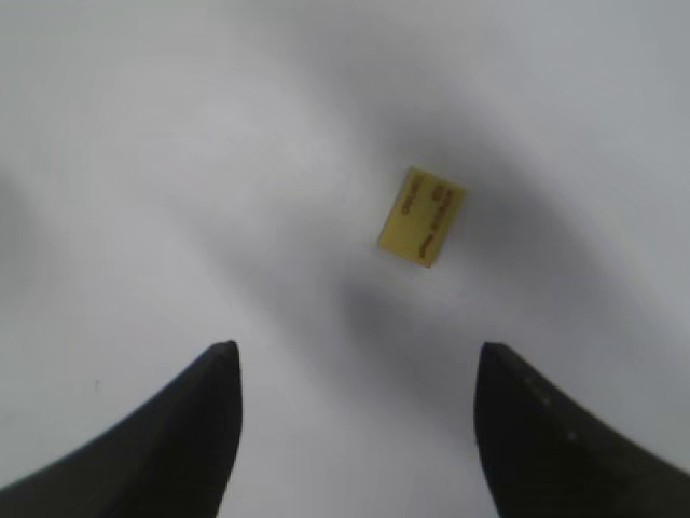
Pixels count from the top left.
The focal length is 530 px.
Measured in 3D, the distance from point <643, 189> to point <184, 210> is 16.7 cm.
Measured in 3D, the distance from point <534, 200> to point <307, 228> is 8.4 cm.
Measured in 3D, the distance from point <560, 91> to point <583, 36> is 2.0 cm.
Point <307, 228> lies at roughly 19.8 cm from the camera.
